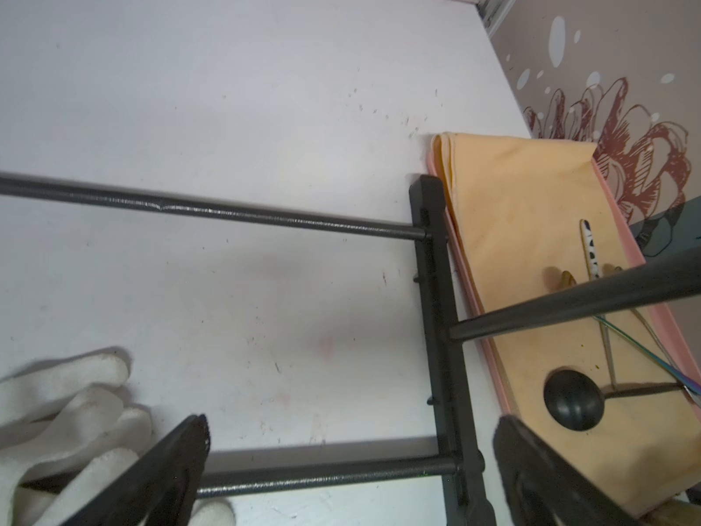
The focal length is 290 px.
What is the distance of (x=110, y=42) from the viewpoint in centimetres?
28.9

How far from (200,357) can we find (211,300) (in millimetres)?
41

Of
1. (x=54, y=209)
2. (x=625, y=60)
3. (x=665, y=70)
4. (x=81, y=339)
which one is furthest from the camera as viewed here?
(x=625, y=60)

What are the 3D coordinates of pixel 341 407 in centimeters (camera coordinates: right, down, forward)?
(-0.7, 10.9, 23.9)

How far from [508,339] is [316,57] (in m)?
0.37

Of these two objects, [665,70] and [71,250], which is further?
[665,70]

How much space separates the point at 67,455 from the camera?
160 mm

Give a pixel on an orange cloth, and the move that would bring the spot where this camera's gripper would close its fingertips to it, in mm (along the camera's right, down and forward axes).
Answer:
(518, 205), offset (198, -113, 254)

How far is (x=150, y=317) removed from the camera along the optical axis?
0.22m

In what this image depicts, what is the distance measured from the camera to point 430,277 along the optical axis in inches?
10.99

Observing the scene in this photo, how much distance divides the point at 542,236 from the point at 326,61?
1.064 feet

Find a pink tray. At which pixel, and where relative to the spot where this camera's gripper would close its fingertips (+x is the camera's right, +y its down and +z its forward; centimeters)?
(632, 251), offset (35.4, -6.3, 27.7)

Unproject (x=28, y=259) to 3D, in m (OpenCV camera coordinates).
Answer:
(-0.236, -0.002, 0.214)

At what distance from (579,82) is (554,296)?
16.68 inches

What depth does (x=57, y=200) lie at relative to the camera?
0.23 metres

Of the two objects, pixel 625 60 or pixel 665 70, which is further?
pixel 625 60

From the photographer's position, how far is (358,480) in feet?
0.69

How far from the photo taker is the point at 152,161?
26.2cm

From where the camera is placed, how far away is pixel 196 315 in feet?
0.76
